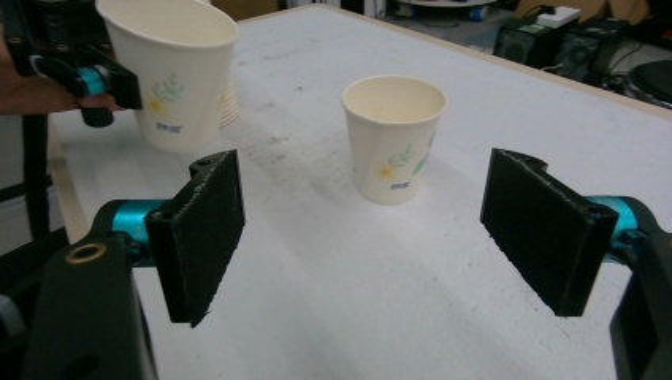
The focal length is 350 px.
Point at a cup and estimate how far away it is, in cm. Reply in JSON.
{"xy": [393, 103], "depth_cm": 27.2}
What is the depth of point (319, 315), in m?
0.206
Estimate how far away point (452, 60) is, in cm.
48.4
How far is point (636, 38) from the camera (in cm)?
198.1
